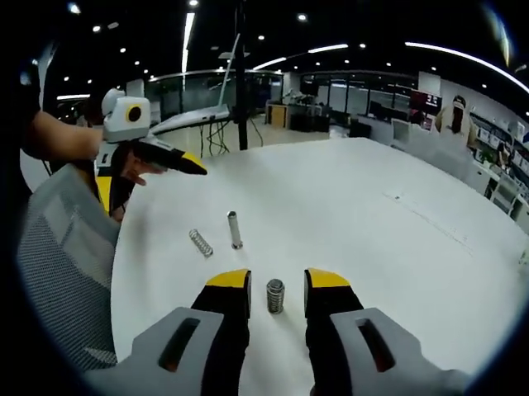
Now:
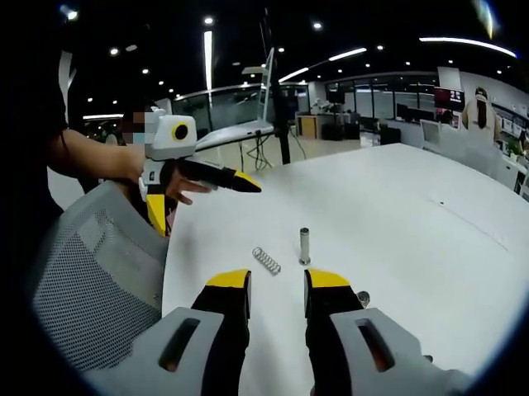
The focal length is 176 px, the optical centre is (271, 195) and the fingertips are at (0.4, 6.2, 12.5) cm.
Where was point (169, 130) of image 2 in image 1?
[124, 112]
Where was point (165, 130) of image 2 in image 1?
[120, 112]
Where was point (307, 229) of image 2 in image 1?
[234, 213]
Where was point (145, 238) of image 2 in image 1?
[97, 220]
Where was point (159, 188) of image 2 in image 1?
[109, 170]
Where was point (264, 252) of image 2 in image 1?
[200, 235]
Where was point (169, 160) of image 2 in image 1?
[122, 142]
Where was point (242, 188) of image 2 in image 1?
[189, 170]
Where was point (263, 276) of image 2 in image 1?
[197, 258]
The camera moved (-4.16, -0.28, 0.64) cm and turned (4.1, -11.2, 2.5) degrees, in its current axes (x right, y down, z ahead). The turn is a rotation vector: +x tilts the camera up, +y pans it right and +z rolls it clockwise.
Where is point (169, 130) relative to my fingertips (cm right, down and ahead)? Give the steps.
Match in image 1: (124, 112)
Lens distortion: too large to triangulate
Estimated depth ≈ 18.1 cm
Right of the camera ≈ -12.7 cm
Down from the camera ≈ -8.0 cm
Offset = (right, down, depth) - fingertips = (-12.7, -8.0, 18.1) - (0.4, 6.2, 12.5) = (-13.1, -14.2, 5.6) cm
Between the fingers? no
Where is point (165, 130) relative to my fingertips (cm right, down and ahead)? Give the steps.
Match in image 1: (120, 112)
Lens distortion: too large to triangulate
Estimated depth ≈ 17.8 cm
Right of the camera ≈ -13.1 cm
Down from the camera ≈ -8.0 cm
Offset = (right, down, depth) - fingertips = (-13.1, -8.0, 17.8) - (0.4, 6.2, 12.5) = (-13.5, -14.2, 5.3) cm
Between the fingers? no
